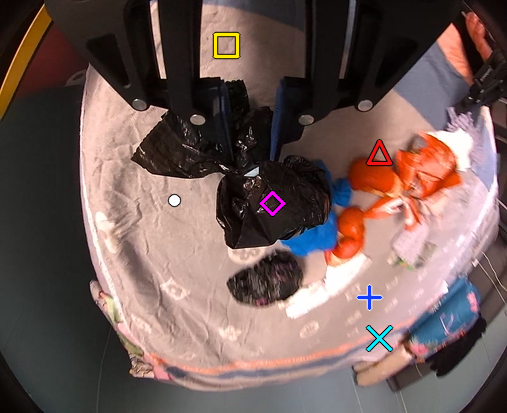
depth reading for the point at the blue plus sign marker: 33.9 cm
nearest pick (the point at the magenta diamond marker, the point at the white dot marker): the point at the magenta diamond marker
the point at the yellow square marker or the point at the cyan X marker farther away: the point at the cyan X marker
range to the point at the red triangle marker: 17.7 cm
